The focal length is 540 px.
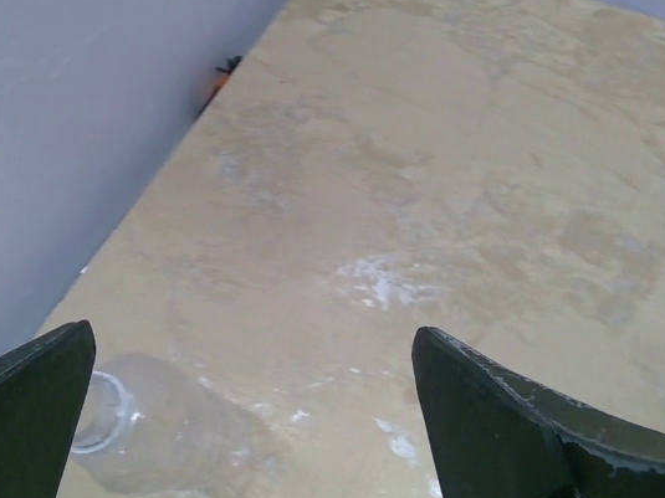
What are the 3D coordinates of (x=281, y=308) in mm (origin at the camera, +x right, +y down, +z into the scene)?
(-41, 46, 417)

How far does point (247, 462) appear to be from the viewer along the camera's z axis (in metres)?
0.375

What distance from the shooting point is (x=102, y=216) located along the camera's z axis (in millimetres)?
456

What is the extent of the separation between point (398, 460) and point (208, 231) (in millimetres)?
230

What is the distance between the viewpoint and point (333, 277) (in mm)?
426

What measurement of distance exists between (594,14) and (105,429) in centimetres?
54.1

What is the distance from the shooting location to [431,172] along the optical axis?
45.9cm

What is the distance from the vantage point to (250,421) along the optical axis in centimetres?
38.5

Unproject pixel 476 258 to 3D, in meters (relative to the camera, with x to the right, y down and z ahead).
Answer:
(0.110, 0.008, 0.429)

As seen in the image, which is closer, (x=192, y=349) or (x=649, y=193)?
(x=192, y=349)

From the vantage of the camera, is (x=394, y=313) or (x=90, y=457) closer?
(x=90, y=457)

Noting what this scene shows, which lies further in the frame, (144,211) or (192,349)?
(144,211)

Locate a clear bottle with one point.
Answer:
(162, 427)

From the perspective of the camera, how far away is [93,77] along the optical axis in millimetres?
388

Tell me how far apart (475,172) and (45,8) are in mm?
342

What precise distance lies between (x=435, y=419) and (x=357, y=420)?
26.9 cm

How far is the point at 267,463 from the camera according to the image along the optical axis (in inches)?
14.73

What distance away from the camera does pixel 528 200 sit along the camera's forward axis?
0.446m
